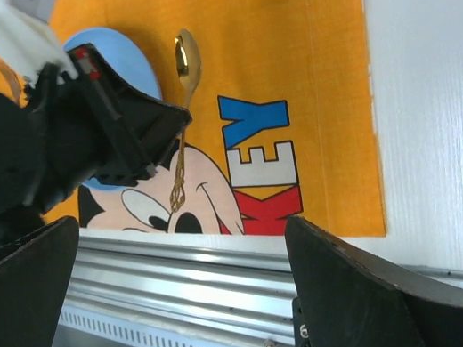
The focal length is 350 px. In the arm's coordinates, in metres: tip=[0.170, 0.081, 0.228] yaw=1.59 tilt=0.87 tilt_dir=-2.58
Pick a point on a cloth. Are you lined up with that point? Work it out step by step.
Cloth: pixel (281, 137)
Where the gripper would land if lowered straight down: (302, 163)
Gap right in the image ≈ -0.021 m
Gap up in the image ≈ 0.023 m
Image right, in the arm's axes = (cos(yaw), sin(yaw)) = (cos(1.59), sin(1.59)) = (-0.019, 1.000)
Image up, in the arm's axes = (-sin(yaw), cos(yaw)) = (-1.000, -0.019)
Move = gap right × image right + gap up × image up = -0.021 × (-0.019, 1.000) + 0.023 × (-1.000, -0.019) = (-0.023, -0.021) m
Target = tip + move = (0.170, 0.081) + (-0.023, -0.021) = (0.147, 0.060) m
Distance to move = √((-0.023)² + (-0.021)²) = 0.031 m
Lined up (within 0.02 m)? 0.031 ≥ 0.02, so no
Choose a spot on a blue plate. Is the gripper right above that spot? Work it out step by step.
Blue plate: pixel (121, 52)
Where the gripper would land if lowered straight down: (302, 163)
Gap right in the image ≈ -0.212 m
Gap up in the image ≈ 0.117 m
Image right, in the arm's axes = (cos(yaw), sin(yaw)) = (cos(1.59), sin(1.59)) = (-0.019, 1.000)
Image up, in the arm's axes = (-sin(yaw), cos(yaw)) = (-1.000, -0.019)
Move = gap right × image right + gap up × image up = -0.212 × (-0.019, 1.000) + 0.117 × (-1.000, -0.019) = (-0.113, -0.214) m
Target = tip + move = (0.170, 0.081) + (-0.113, -0.214) = (0.057, -0.133) m
Distance to move = √((-0.113)² + (-0.214)²) = 0.242 m
Lined up (within 0.02 m)? 0.242 ≥ 0.02, so no
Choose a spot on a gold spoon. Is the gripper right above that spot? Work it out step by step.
Gold spoon: pixel (188, 60)
Where the gripper would land if lowered straight down: (302, 163)
Gap right in the image ≈ -0.089 m
Gap up in the image ≈ 0.092 m
Image right, in the arm's axes = (cos(yaw), sin(yaw)) = (cos(1.59), sin(1.59)) = (-0.019, 1.000)
Image up, in the arm's axes = (-sin(yaw), cos(yaw)) = (-1.000, -0.019)
Move = gap right × image right + gap up × image up = -0.089 × (-0.019, 1.000) + 0.092 × (-1.000, -0.019) = (-0.090, -0.091) m
Target = tip + move = (0.170, 0.081) + (-0.090, -0.091) = (0.080, -0.010) m
Distance to move = √((-0.090)² + (-0.091)²) = 0.128 m
Lined up (within 0.02 m)? 0.128 ≥ 0.02, so no
